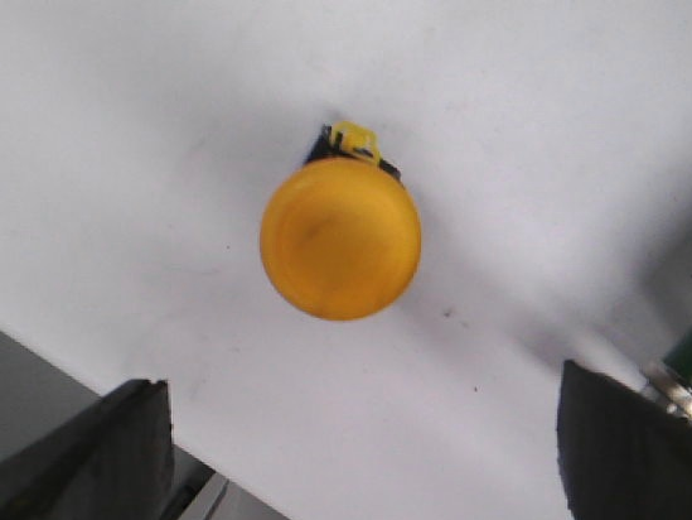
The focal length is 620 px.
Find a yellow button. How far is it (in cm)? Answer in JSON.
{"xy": [342, 232], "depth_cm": 14.3}
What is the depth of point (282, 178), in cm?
21.3
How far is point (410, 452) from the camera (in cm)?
24.6
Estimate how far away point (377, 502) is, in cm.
25.2
